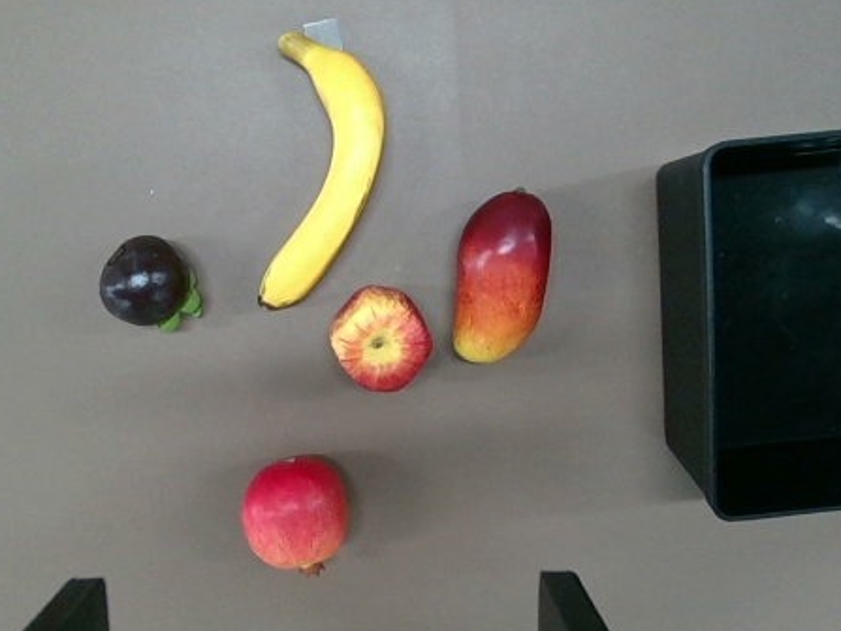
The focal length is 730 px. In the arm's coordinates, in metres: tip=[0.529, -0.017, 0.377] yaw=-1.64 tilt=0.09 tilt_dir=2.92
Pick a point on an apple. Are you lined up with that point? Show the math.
Apple: at (379, 330)
Going straight down, the gripper lands at: (365, 323)
Error right in the image ≈ 0.008 m
Error up in the image ≈ -0.004 m
Image right, in the arm's axes = (cos(yaw), sin(yaw)) = (cos(-1.64), sin(-1.64)) = (-0.069, -0.998)
Image up, in the arm's axes = (-sin(yaw), cos(yaw)) = (0.998, -0.069)
Move = error right * image right + error up * image up = 0.008 * (-0.069, -0.998) + (-0.004) * (0.998, -0.069) = (-0.005, -0.008) m
New position = tip + move = (0.529, -0.017) + (-0.005, -0.008) = (0.524, -0.025) m
Length of the move = sqrt((-0.005)^2 + (-0.008)^2) = 0.009 m
Lined up (within 0.02 m)? 0.009 < 0.02, so yes
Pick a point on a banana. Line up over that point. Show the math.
Banana: at (345, 89)
Going straight down, the gripper lands at: (365, 323)
Error right in the image ≈ -0.012 m
Error up in the image ≈ 0.154 m
Image right, in the arm's axes = (cos(yaw), sin(yaw)) = (cos(-1.64), sin(-1.64)) = (-0.069, -0.998)
Image up, in the arm's axes = (-sin(yaw), cos(yaw)) = (0.998, -0.069)
Move = error right * image right + error up * image up = -0.012 * (-0.069, -0.998) + 0.154 * (0.998, -0.069) = (0.155, 0.001) m
New position = tip + move = (0.529, -0.017) + (0.155, 0.001) = (0.684, -0.016) m
Length of the move = sqrt(0.155^2 + 0.001^2) = 0.155 m
Lined up before moving (within 0.02 m)? 0.155 >= 0.02, so no
